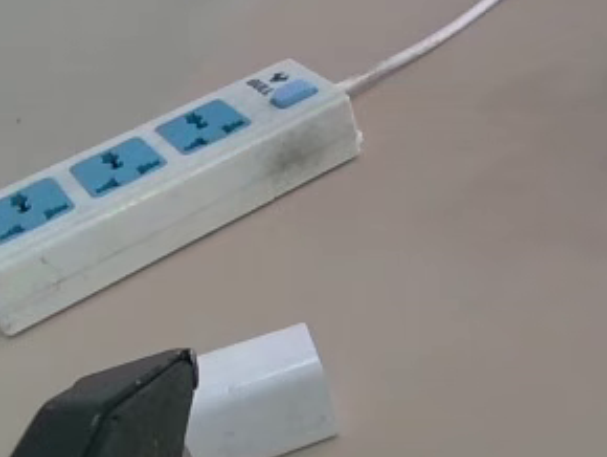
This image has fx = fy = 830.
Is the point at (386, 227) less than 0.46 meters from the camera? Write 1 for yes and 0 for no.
1
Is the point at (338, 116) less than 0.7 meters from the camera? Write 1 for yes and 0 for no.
1
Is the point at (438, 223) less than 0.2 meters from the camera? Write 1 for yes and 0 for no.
0
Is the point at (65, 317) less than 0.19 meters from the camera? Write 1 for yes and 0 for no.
0
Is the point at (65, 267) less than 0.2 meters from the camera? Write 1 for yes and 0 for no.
0
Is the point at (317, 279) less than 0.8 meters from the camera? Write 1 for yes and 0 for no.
1
